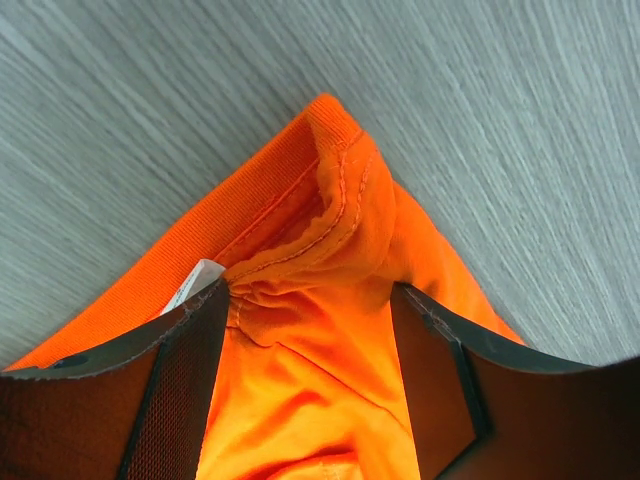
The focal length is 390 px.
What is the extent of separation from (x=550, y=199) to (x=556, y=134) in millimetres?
30

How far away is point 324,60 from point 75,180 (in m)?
0.089

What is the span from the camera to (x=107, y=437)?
63mm

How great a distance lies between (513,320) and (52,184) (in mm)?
216

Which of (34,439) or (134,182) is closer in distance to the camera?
(34,439)

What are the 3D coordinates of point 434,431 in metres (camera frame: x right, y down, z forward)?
(0.029, 0.048, 0.099)

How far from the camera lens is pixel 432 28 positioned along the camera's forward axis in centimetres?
13.4

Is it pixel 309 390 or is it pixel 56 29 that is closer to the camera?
pixel 56 29

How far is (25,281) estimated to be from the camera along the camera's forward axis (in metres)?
0.132

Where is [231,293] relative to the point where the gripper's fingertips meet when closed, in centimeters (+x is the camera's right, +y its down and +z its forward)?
(-3.1, 0.1, 0.0)

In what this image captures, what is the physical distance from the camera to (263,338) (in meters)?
0.158

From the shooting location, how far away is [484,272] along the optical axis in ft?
0.619

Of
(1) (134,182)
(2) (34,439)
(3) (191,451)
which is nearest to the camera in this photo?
(2) (34,439)

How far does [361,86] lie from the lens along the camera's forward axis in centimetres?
13.6

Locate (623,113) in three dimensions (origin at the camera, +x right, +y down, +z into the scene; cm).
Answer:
(13.4, -5.7, 17.2)

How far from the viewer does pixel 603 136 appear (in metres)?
0.174

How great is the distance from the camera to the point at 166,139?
0.126 metres

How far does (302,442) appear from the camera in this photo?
18.4cm

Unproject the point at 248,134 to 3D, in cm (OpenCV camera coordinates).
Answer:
(-2.4, -3.6, 13.3)

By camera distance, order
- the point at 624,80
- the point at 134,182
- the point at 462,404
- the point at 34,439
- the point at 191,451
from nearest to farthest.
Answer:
the point at 34,439, the point at 462,404, the point at 191,451, the point at 134,182, the point at 624,80

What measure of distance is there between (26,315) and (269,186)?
0.097 metres

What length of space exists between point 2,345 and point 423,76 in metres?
0.179

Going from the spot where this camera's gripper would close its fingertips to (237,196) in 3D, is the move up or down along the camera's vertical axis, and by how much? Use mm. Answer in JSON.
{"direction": "up", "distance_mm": 34}

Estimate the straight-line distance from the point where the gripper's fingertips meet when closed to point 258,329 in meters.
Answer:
0.028

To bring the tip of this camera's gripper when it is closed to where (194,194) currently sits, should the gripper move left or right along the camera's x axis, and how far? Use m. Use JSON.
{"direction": "left", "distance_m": 0.040}

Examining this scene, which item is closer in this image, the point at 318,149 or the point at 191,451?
the point at 191,451

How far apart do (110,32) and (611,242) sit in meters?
0.241
